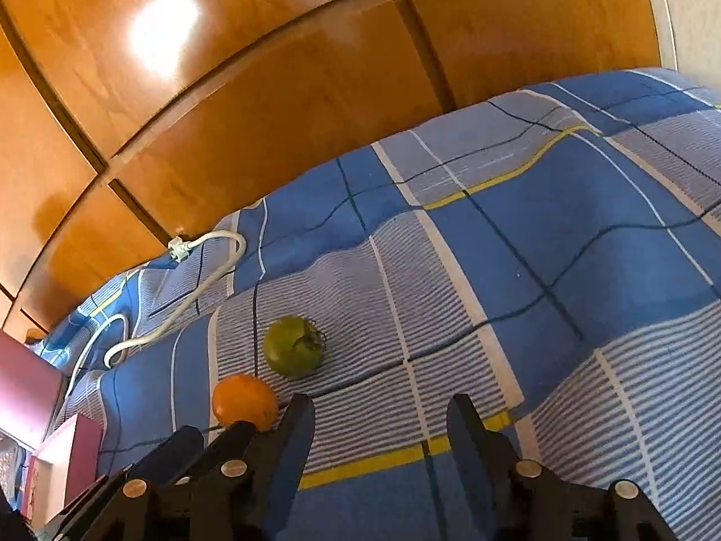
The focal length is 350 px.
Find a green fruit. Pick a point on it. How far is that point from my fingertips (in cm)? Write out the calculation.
Where the fingertips would meet: at (383, 404), depth ≈ 12.9 cm
Green fruit: at (295, 344), depth ≈ 17.4 cm
Ahead = object depth − fingertip depth = 17.4 − 12.9 = 4.5 cm
Right of the fingertips ≈ -4.5 cm
Down from the fingertips ≈ -1.8 cm
Total distance = √(ahead² + right² + down²) = √(4.5² + (-4.5)² + (-1.8)²) = 6.6 cm
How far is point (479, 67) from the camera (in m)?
0.31
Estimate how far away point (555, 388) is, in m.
0.12
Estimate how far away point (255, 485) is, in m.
0.07
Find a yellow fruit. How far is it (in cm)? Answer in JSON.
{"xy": [241, 397], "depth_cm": 16.4}
